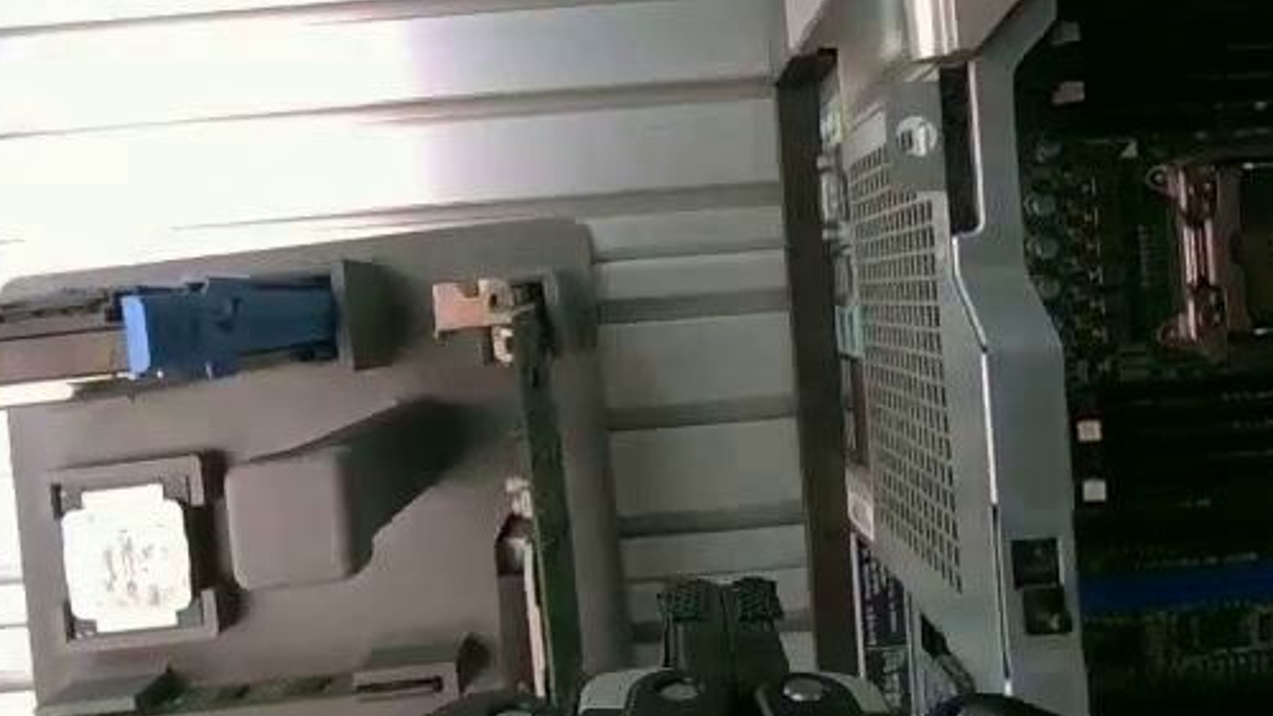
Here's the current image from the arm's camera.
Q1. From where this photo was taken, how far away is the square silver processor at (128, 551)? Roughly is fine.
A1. 35cm or so.

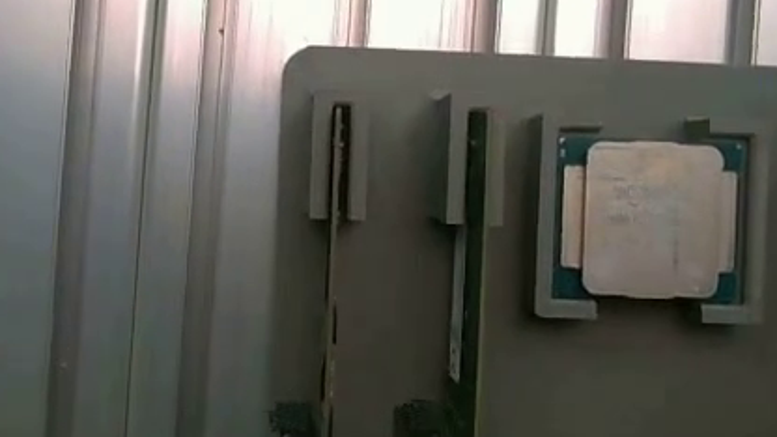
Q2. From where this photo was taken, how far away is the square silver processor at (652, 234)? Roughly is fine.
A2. 20cm or so.

